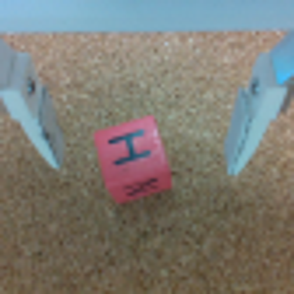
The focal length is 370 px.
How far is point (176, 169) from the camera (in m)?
0.231
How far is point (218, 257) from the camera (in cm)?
20.8
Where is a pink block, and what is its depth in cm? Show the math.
Location: (134, 162)
Endpoints: (104, 168), (161, 151)
Size in pixels = √((161 − 104)² + (168 − 151)²) = 59 px
Actual size ≈ 3.0 cm
Distance = focal length × actual size ÷ size in pixels = 370 × 3.0 ÷ 59 = 18.8 cm
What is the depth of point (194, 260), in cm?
20.8
